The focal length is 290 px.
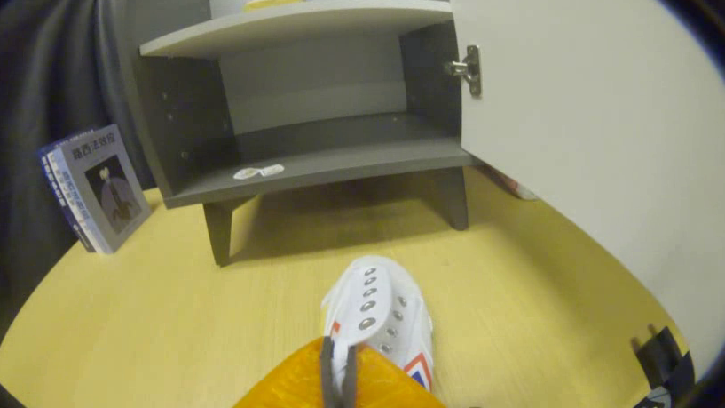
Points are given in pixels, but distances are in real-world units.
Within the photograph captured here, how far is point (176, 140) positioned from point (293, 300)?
0.852 ft

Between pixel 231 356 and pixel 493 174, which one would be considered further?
pixel 493 174

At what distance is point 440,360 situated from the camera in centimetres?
21.6

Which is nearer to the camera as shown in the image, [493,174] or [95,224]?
[95,224]

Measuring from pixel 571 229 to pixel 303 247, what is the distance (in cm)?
40.7

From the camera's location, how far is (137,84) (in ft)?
0.665

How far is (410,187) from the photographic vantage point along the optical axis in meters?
0.502

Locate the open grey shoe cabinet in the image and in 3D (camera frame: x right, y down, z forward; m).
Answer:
[299, 154], at (-0.079, -0.073, 0.358)

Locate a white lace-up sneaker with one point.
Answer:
(381, 314)

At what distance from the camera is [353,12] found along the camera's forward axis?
24.2 cm

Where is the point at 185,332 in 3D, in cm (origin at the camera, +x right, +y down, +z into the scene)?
(-19.3, 15.8, 24.6)

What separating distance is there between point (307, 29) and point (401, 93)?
11.19 inches

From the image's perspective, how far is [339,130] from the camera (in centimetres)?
45.7

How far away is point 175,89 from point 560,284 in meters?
0.547

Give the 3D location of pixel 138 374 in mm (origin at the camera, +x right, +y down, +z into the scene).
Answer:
(-234, 201, 184)

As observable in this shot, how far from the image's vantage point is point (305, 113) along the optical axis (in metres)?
0.551

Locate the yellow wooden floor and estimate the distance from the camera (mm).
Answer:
(139, 314), 263 mm

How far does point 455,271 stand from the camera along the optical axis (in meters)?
0.317

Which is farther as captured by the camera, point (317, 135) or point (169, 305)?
point (317, 135)

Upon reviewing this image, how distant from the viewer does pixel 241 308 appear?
281mm
